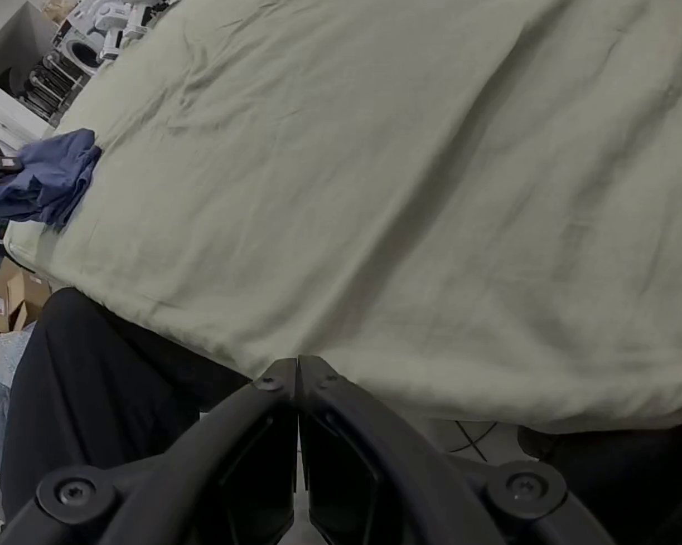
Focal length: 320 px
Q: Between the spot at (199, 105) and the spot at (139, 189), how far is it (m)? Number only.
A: 0.102
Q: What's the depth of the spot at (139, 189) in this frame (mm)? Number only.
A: 252
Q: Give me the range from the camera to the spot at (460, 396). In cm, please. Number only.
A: 11.6
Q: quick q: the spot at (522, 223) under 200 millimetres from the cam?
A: Yes.
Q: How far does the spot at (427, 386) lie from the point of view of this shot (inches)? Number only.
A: 4.8
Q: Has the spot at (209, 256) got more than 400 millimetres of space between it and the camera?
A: No.
